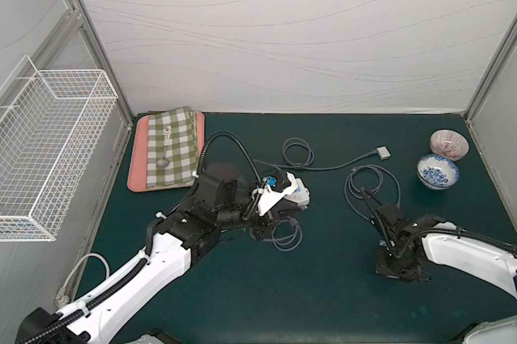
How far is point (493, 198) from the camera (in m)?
1.054
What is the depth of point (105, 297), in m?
0.454
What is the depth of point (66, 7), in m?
0.923
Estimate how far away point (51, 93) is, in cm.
81.2
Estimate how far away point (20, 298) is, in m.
0.752
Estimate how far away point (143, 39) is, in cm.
102.9
